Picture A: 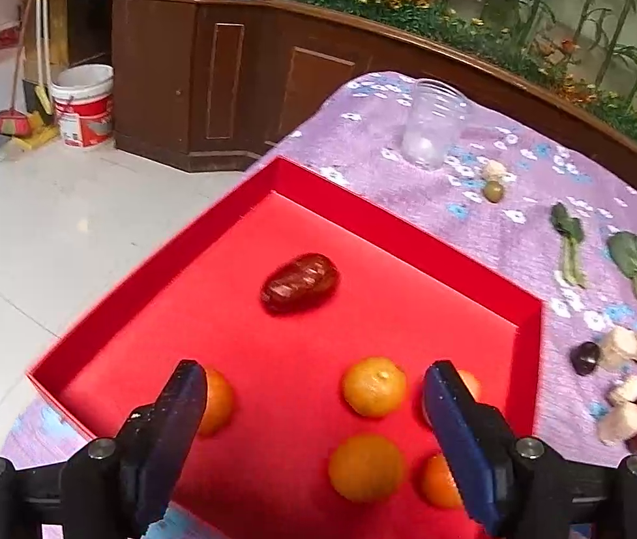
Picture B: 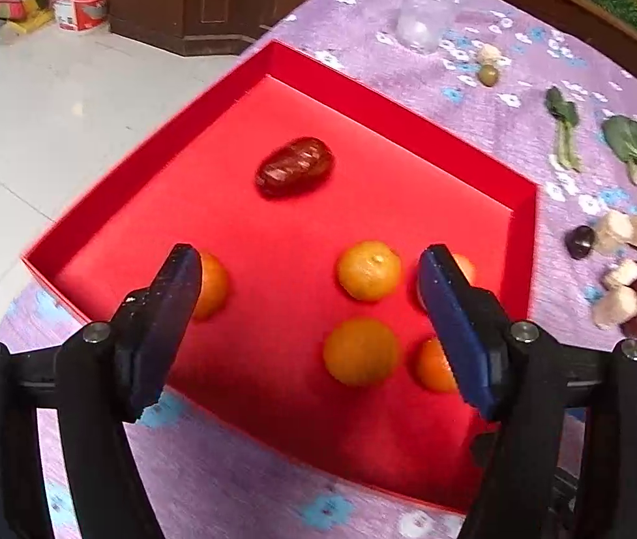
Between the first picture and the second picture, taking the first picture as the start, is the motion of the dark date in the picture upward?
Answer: yes
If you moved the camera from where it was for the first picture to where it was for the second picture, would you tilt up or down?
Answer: down
